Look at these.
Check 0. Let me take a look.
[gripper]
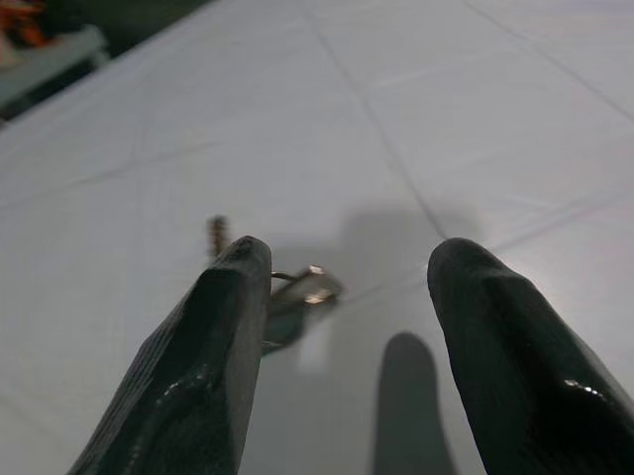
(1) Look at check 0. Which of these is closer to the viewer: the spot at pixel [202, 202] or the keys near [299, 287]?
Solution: The keys near [299, 287]
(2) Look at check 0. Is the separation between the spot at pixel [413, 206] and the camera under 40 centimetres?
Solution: Yes
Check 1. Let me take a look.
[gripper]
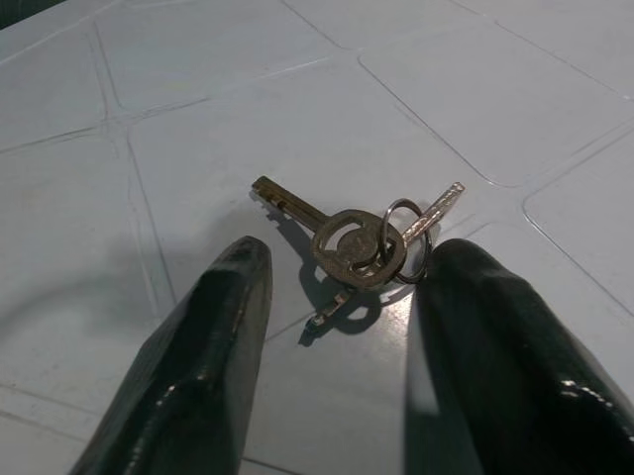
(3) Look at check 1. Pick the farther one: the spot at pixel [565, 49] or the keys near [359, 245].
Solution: The spot at pixel [565, 49]
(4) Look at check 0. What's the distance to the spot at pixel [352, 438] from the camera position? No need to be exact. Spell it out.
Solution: Ten centimetres
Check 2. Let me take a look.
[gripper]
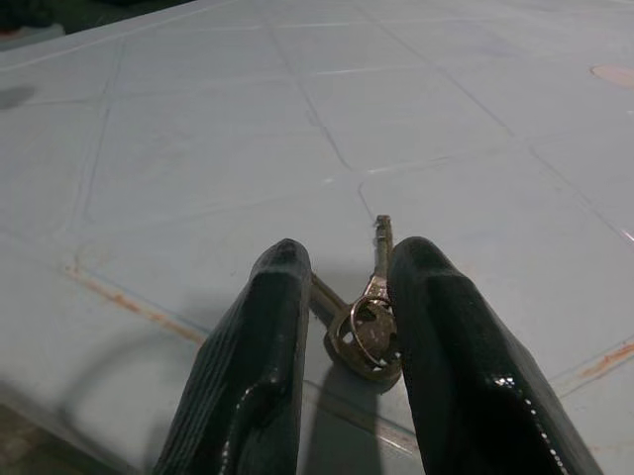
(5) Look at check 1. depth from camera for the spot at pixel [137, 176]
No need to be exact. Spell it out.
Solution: Fourteen centimetres
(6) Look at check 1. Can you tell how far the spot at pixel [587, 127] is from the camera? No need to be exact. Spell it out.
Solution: Seventeen centimetres
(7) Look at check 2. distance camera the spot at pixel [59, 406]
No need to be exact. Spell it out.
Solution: Eleven centimetres
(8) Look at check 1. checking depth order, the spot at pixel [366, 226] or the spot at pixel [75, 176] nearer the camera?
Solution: The spot at pixel [366, 226]
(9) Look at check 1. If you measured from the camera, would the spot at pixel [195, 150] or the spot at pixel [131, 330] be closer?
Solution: The spot at pixel [131, 330]
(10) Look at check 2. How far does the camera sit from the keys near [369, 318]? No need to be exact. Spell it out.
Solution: Twelve centimetres
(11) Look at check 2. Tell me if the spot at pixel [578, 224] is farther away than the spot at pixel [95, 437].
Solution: Yes
